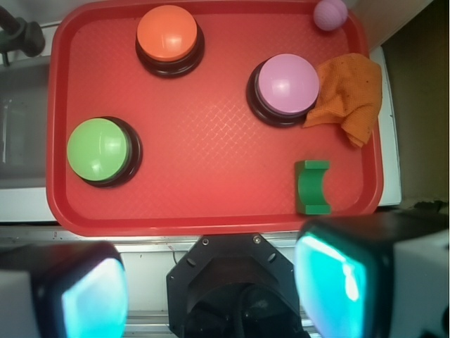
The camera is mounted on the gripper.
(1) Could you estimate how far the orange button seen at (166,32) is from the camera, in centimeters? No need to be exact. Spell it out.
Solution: twenty-six centimetres
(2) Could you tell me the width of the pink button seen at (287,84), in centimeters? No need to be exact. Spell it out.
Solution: seven centimetres
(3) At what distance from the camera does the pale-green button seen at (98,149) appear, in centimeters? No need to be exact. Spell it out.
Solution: twenty-five centimetres
